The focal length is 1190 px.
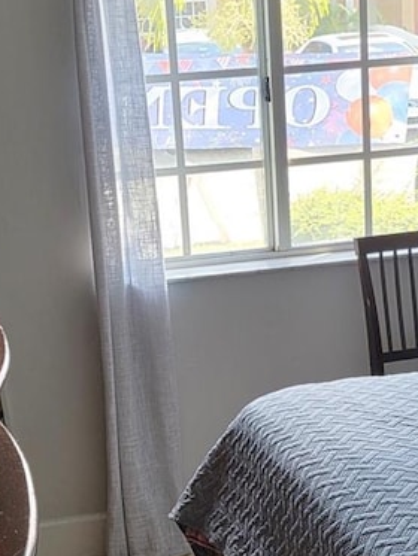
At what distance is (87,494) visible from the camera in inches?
143

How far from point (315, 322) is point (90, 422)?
77 cm

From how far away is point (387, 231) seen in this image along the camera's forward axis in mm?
3855

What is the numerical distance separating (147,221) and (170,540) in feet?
3.19

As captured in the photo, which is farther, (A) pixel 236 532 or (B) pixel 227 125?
(B) pixel 227 125

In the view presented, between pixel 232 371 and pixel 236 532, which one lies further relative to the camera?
pixel 232 371

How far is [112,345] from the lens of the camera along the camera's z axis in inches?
137

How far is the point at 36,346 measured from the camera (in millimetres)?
3546

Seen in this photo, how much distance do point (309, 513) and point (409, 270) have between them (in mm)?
1608

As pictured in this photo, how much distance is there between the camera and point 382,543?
188 cm

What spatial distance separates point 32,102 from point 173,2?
52 cm

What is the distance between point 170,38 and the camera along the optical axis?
3.60m

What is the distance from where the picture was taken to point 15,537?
3.80 ft

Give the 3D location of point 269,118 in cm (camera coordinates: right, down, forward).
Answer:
(18, -48, 369)

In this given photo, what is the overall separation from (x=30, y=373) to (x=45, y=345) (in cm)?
10

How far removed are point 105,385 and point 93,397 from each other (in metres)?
0.12

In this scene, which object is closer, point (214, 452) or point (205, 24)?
point (214, 452)

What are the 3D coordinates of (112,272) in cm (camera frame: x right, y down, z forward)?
(-28, -2, 344)

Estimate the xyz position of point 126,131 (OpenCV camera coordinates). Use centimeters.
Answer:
(-23, -41, 342)

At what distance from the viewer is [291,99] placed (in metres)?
3.70

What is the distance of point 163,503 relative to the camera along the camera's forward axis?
11.7ft
